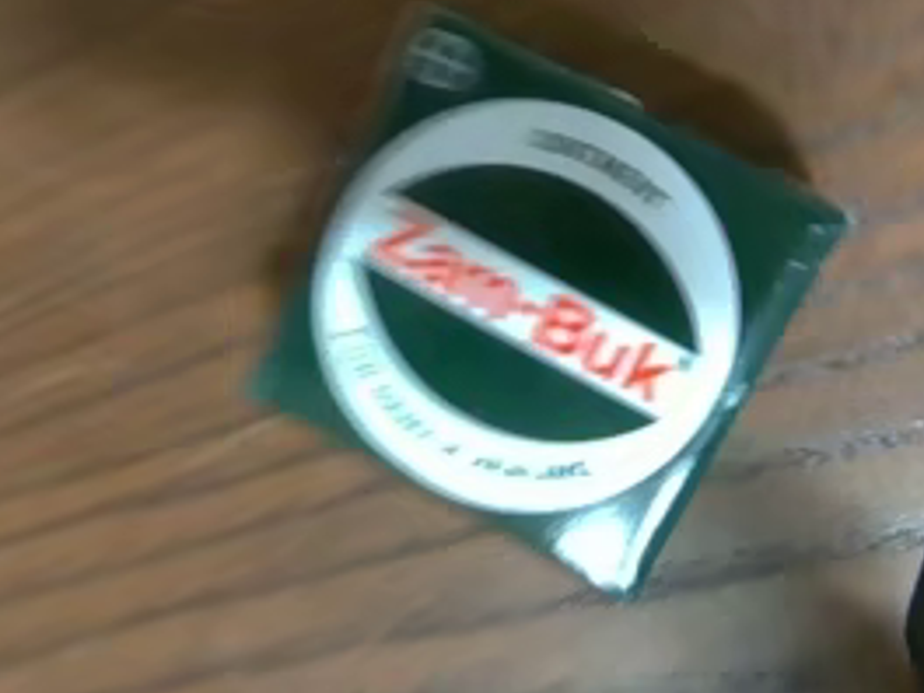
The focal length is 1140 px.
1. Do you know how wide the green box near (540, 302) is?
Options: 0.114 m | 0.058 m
0.058 m
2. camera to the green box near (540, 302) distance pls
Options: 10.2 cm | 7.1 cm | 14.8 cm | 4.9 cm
14.8 cm
